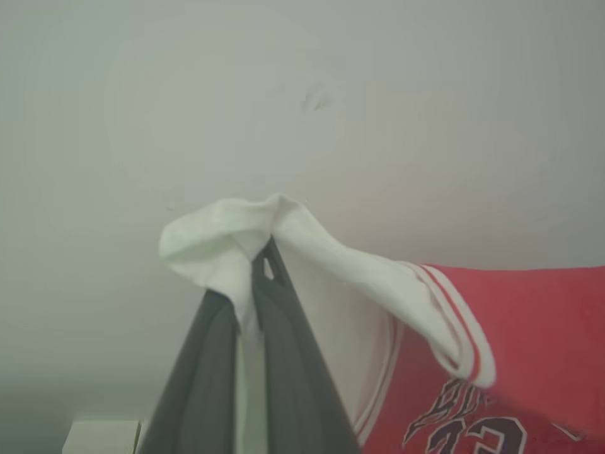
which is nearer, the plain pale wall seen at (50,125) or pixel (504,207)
Between the plain pale wall seen at (50,125) and pixel (504,207), the one that comes first in depth is the plain pale wall seen at (50,125).
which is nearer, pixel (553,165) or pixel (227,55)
Between pixel (553,165) and pixel (227,55), the one that comes first in depth is pixel (227,55).
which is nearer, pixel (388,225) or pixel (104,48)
Between pixel (388,225) and pixel (104,48), the one that comes first in depth is pixel (104,48).
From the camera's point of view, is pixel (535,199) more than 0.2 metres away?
yes
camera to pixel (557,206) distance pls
The depth of pixel (557,206) is 0.323 metres.
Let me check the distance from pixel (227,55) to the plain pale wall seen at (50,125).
As the crow flies, pixel (227,55) to the plain pale wall seen at (50,125) is 0.161 metres.
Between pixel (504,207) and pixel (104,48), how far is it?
The Euclidean distance from pixel (104,48) to pixel (504,207) measures 0.376 metres.
